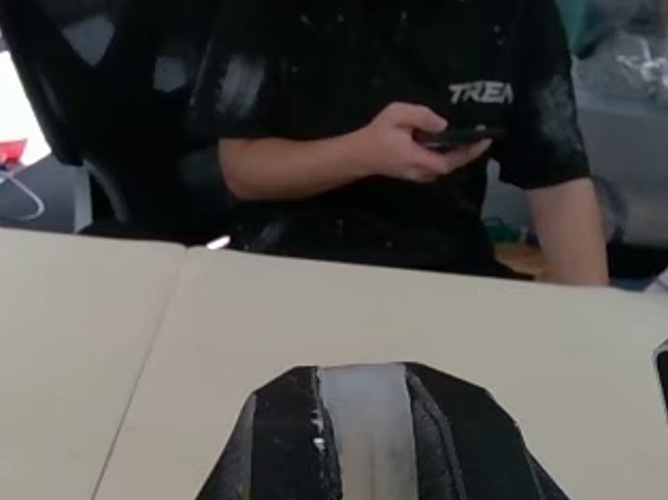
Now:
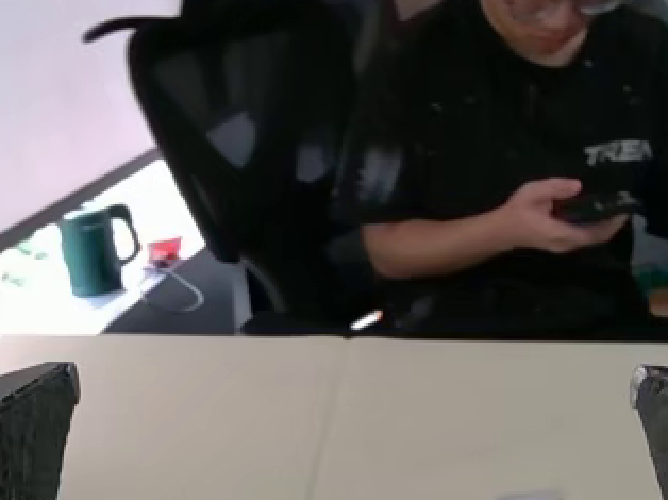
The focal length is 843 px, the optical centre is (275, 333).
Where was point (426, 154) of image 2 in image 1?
[290, 70]
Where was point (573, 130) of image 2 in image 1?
[440, 64]
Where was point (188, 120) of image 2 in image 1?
[35, 0]
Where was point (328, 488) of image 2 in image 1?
[150, 398]
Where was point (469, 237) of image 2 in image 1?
[326, 162]
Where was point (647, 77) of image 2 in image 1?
[517, 19]
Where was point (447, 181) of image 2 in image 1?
[309, 102]
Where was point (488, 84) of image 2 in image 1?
[360, 3]
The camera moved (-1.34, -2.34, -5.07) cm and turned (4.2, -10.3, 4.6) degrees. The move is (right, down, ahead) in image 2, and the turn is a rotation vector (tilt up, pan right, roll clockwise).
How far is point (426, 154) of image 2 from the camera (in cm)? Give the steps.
Match in image 1: (290, 70)
Lens distortion: small
Corrected for the turn = (290, 70) rotated by (-4.2, 10.3, -4.6) degrees = (423, 126)
Shift in y = 126 - 154 = -28 px
Pixels from centre = 126 - 333 = -207 px
Depth = (focal length · move down - pixels from centre · move ahead) / shift = (843 · (-2.34) - (-207) · (-5.07)) / (-28) = (-1972.62 - 1049.49) / (-28) = -3022.11 / (-28) = 107.9 cm
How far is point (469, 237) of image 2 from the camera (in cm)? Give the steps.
Match in image 1: (326, 162)
Lens distortion: small
Corrected for the turn = (326, 162) rotated by (-4.2, 10.3, -4.6) degrees = (468, 212)
Shift in y = 212 - 237 = -25 px
Pixels from centre = 212 - 333 = -121 px
Depth = (focal length · move down - pixels from centre · move ahead) / shift = (843 · (-2.34) - (-121) · (-5.07)) / (-25) = (-1972.62 - 613.47) / (-25) = -2586.09 / (-25) = 103.4 cm
